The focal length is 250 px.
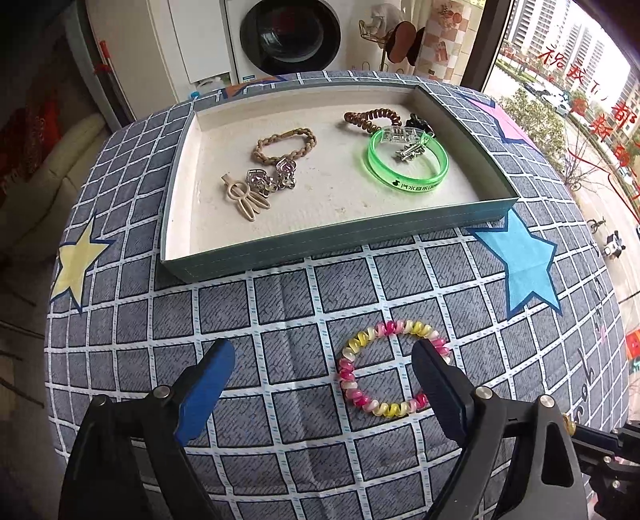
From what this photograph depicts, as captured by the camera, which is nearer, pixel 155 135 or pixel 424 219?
pixel 424 219

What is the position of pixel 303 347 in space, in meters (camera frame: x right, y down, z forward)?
(-0.012, 0.045, 0.148)

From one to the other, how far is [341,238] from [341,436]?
0.410 feet

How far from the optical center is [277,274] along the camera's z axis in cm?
16.8

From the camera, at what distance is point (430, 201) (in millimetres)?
192

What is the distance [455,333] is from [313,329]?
0.322 feet

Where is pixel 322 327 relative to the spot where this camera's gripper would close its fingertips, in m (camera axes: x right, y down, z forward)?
(0.000, -0.001, 0.022)

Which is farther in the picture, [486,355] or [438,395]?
[486,355]

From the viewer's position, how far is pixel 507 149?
246 mm

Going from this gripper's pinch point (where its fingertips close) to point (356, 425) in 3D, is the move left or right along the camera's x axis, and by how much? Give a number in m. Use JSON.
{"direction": "right", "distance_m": 0.021}

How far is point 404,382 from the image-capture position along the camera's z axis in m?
0.14

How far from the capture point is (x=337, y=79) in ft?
0.96

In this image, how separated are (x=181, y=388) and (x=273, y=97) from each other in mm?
292

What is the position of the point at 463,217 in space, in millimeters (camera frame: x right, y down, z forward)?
(112, -44, 170)

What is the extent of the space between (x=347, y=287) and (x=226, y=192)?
0.13 metres

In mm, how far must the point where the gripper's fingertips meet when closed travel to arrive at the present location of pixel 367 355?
36

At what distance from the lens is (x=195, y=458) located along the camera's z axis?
4.44 inches

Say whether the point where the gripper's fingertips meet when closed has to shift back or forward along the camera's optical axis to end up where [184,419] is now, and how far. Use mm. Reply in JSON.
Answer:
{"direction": "back", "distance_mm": 74}

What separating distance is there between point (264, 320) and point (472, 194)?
0.22 metres

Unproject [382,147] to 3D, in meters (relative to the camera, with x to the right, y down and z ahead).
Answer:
(0.059, -0.125, 0.218)

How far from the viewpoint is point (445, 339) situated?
15.0 centimetres

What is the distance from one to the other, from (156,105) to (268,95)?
92.4 cm

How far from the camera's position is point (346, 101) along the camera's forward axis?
0.25 metres

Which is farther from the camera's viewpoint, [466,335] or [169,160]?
[169,160]

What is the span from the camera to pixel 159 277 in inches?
6.52

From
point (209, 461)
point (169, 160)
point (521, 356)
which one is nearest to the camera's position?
point (209, 461)

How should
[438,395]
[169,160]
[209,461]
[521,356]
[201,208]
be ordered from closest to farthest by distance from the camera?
[438,395]
[209,461]
[521,356]
[201,208]
[169,160]
